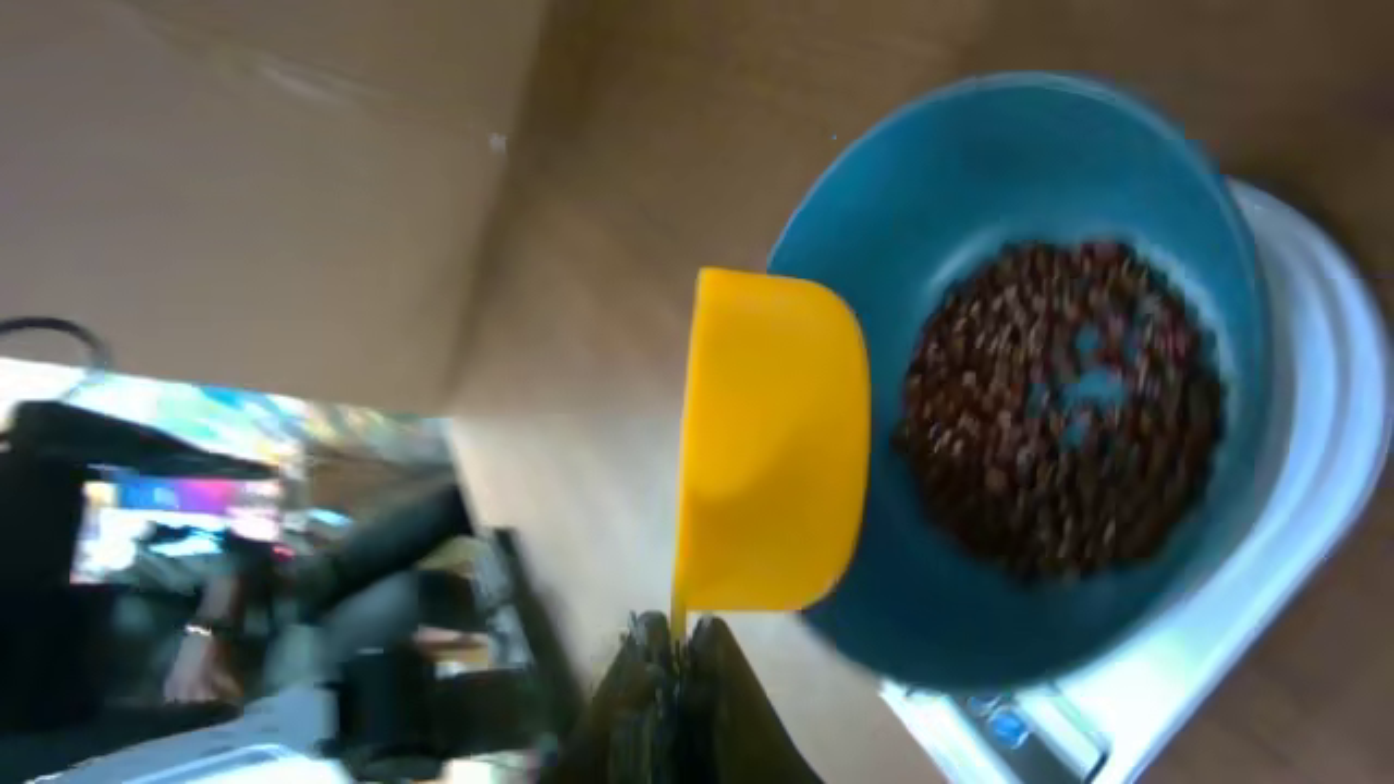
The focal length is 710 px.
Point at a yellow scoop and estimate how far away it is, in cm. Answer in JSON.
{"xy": [776, 406], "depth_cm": 9.6}
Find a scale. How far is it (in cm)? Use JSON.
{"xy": [1077, 730], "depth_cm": 22.6}
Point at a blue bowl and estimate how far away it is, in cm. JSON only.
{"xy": [1024, 155], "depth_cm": 21.2}
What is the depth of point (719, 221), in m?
0.477
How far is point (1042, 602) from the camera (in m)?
0.217
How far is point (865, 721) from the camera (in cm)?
32.3
